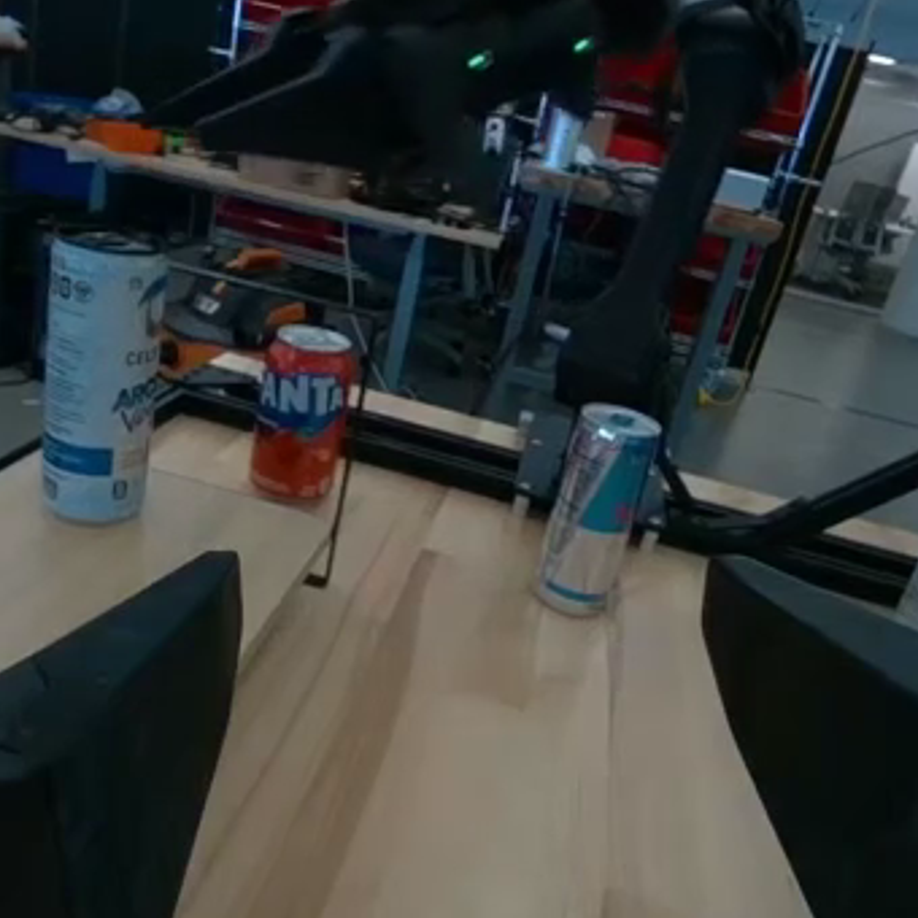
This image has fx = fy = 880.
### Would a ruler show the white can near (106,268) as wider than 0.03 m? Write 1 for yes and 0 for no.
1

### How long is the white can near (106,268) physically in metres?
0.156

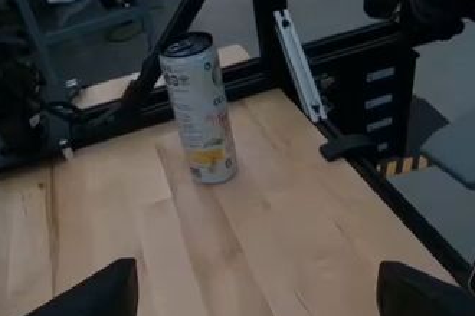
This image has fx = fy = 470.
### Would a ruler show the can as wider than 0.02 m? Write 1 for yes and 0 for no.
1

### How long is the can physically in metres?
0.158

